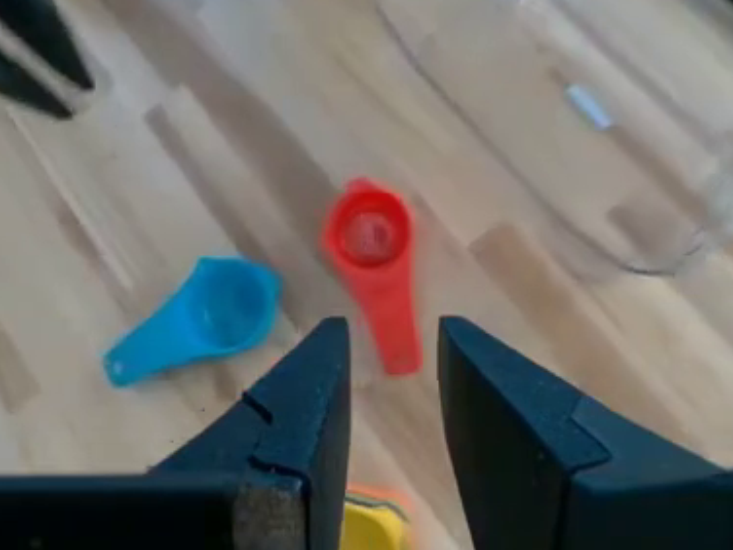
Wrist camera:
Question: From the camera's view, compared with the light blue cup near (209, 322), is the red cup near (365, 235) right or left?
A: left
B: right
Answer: B: right

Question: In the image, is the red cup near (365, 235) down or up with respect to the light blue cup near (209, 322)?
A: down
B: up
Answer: B: up

